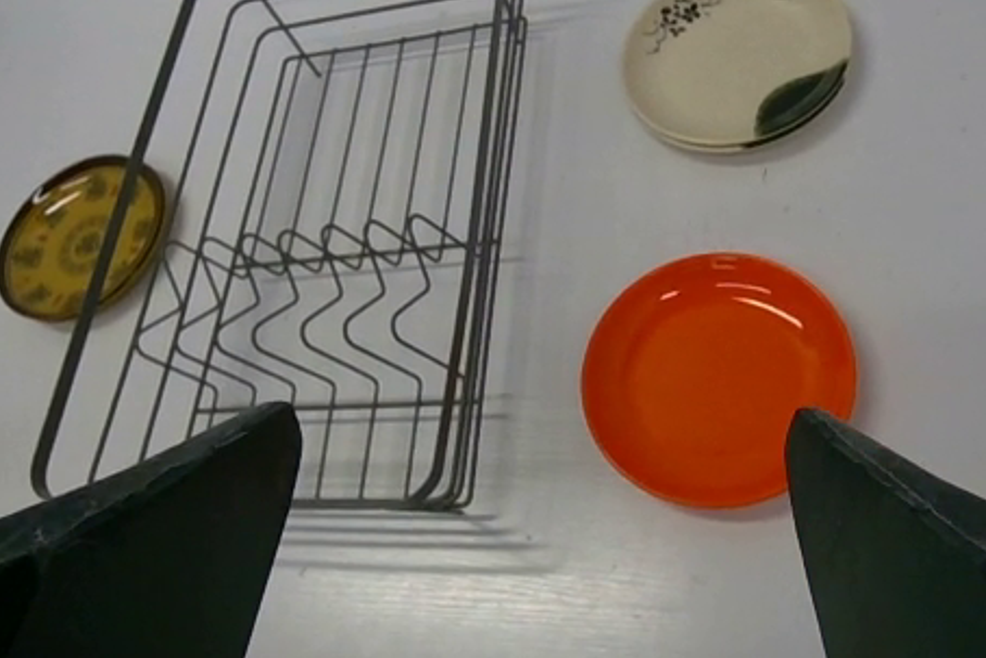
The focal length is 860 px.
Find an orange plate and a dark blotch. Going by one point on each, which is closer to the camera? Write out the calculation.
Orange plate: pixel (719, 376), depth ≈ 48.6 cm
Dark blotch: pixel (800, 98), depth ≈ 54.4 cm
Comparison: 48.6 < 54.4
Answer: orange plate
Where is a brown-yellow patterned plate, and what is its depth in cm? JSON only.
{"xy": [77, 235], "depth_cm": 69.3}
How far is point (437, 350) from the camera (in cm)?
55.4
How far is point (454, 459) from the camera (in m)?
0.511
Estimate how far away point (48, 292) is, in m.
0.673
